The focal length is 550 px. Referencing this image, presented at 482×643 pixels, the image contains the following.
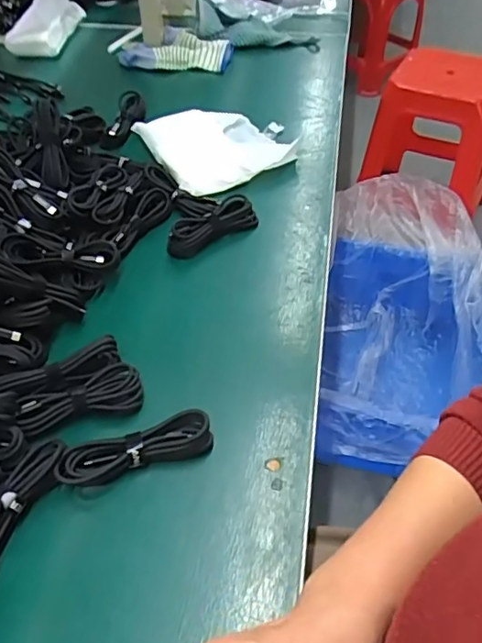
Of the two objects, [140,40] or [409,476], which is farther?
[140,40]

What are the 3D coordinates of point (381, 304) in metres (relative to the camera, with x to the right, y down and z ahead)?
(0.393, -0.046, 1.535)

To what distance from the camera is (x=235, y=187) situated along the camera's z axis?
66.7 centimetres

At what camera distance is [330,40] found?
973 millimetres

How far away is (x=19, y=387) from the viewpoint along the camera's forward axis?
44.3 cm

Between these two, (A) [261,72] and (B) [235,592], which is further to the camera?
(A) [261,72]

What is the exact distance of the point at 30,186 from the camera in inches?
22.79

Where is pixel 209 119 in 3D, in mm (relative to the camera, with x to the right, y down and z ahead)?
(-44, -279, 753)

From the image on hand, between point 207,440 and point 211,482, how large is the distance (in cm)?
3.2

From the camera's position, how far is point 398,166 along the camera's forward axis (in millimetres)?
2313

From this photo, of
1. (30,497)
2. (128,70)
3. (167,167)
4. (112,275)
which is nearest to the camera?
(30,497)

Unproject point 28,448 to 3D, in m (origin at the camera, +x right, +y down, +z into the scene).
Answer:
(-0.167, 0.099, 0.426)

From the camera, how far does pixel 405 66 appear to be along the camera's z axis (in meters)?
1.615

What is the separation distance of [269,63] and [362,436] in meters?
0.708

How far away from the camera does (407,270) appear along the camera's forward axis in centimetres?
147.4

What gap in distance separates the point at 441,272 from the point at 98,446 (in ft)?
3.923

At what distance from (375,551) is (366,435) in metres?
0.781

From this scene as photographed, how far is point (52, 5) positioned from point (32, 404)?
78.9 centimetres

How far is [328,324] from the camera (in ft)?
4.986

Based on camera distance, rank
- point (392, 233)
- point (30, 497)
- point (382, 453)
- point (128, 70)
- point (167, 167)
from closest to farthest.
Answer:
point (30, 497) → point (167, 167) → point (128, 70) → point (382, 453) → point (392, 233)

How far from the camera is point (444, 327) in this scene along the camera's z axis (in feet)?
4.889

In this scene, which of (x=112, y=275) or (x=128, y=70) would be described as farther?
(x=128, y=70)

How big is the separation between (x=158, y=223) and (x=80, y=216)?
0.090 meters
